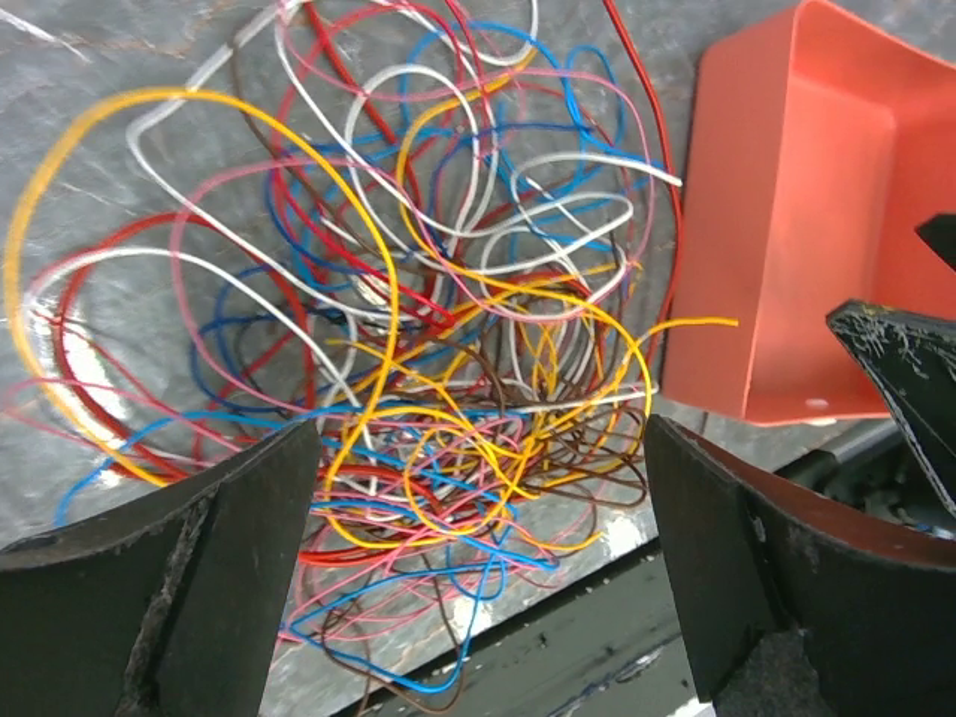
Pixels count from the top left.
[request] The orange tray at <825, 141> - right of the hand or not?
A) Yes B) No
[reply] A
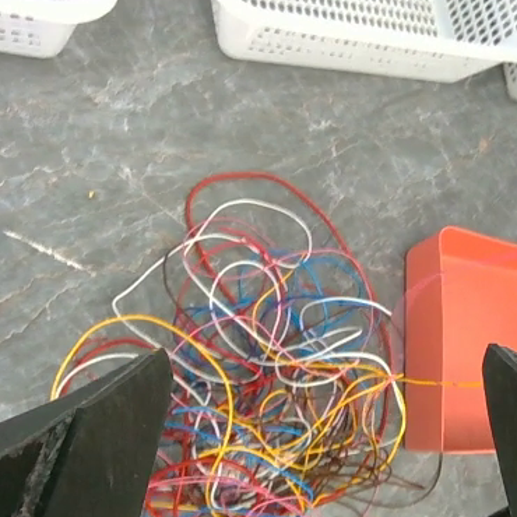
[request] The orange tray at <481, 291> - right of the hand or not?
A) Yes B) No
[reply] A
